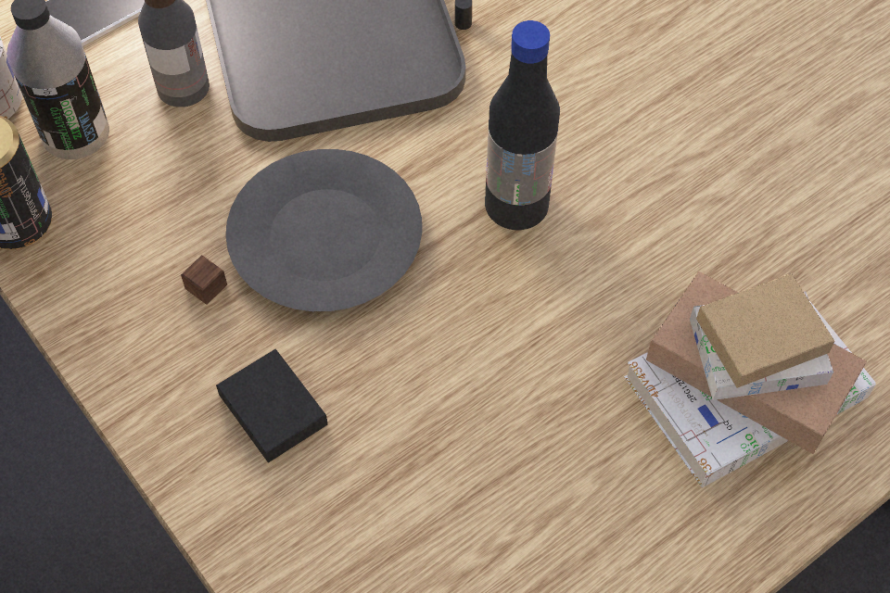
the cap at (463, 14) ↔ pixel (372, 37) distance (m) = 0.095
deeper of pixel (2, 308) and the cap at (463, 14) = pixel (2, 308)
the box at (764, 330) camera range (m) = 1.067
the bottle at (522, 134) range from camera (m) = 1.123
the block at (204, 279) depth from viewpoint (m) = 1.183
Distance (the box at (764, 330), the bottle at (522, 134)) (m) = 0.255
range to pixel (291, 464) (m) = 1.121
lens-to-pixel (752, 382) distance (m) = 1.066
